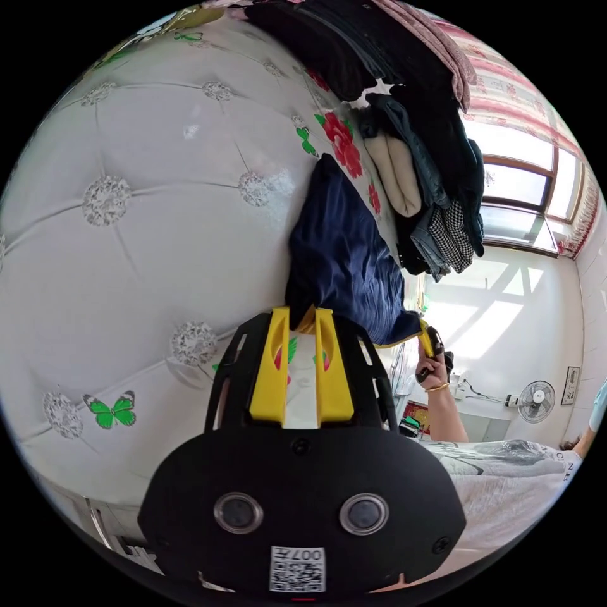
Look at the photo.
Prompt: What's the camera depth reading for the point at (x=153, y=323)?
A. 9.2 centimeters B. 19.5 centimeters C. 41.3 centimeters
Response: A. 9.2 centimeters

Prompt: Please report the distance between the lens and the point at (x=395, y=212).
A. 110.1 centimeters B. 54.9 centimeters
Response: B. 54.9 centimeters

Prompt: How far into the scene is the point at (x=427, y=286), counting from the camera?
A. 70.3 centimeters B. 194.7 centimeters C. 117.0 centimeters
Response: B. 194.7 centimeters

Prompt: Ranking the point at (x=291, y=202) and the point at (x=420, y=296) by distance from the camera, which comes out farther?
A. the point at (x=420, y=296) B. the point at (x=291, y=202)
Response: A. the point at (x=420, y=296)

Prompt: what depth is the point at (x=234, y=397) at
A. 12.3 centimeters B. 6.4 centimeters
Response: B. 6.4 centimeters

